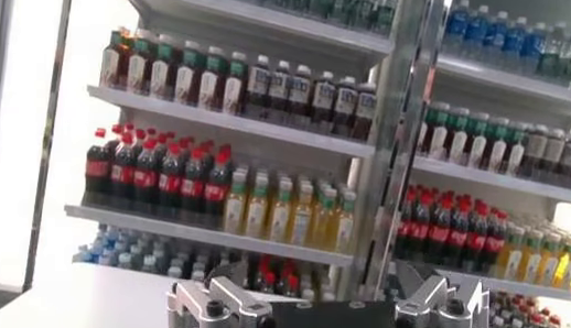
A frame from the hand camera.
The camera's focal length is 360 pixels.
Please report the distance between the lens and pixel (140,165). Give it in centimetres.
110.8 centimetres
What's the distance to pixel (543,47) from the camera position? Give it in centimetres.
126.1 centimetres
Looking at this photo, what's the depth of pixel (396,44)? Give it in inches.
46.7 inches
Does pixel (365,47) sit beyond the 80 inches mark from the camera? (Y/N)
N
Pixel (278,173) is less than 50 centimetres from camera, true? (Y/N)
N
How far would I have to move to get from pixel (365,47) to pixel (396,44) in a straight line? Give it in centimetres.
10.0 centimetres
